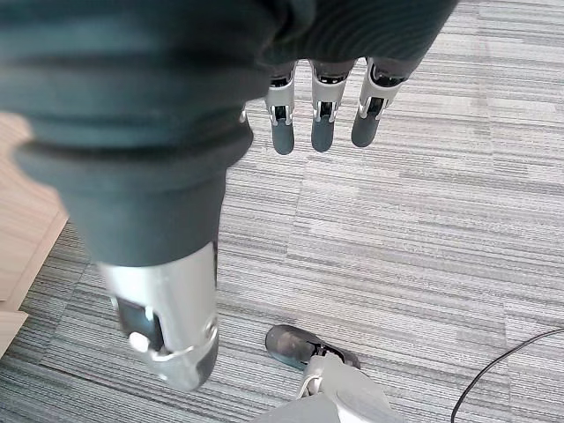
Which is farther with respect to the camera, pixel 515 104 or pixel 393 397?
pixel 515 104

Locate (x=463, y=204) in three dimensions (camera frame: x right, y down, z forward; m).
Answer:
(0.384, -0.042, 0.551)

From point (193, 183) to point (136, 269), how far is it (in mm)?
26

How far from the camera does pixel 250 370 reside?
0.491 metres

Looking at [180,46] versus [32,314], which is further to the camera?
[32,314]

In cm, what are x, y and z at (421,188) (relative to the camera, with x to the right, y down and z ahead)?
(31.6, -7.8, 57.5)

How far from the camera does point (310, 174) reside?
0.615 metres

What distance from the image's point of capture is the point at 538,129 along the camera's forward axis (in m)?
0.596

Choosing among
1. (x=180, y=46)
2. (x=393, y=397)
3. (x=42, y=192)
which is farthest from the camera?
(x=42, y=192)

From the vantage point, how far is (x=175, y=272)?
2.80 inches

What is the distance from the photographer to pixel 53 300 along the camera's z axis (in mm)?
578

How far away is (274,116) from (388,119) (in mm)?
587

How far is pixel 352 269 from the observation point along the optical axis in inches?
20.77

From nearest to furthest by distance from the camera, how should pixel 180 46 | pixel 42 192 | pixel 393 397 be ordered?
pixel 180 46 < pixel 393 397 < pixel 42 192

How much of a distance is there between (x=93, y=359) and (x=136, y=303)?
586 mm

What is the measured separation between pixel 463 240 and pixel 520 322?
160 mm

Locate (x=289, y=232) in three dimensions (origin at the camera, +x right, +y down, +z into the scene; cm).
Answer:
(4.3, 1.3, 56.9)

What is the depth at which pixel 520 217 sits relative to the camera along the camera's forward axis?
52.8 cm

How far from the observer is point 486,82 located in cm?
66.3

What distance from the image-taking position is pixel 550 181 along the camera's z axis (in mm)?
545

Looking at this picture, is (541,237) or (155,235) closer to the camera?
(155,235)

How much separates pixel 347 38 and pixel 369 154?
0.597 metres

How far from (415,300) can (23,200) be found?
0.818 meters
